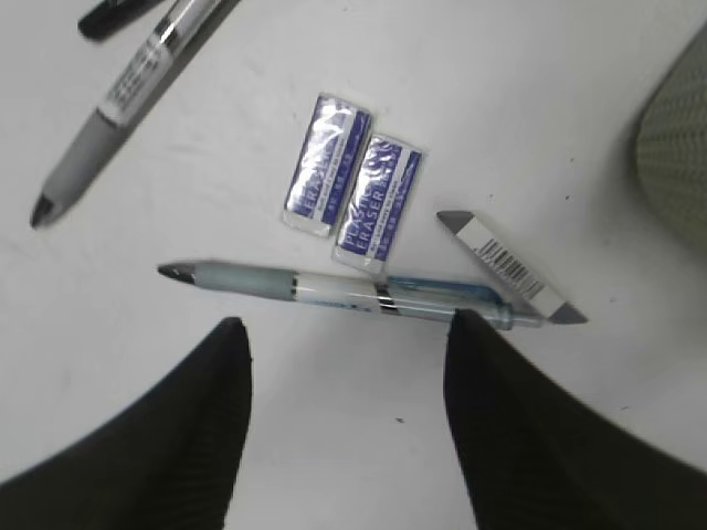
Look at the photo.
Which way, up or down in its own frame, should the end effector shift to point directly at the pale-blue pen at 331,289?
down
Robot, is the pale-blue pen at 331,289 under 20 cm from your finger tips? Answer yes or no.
yes
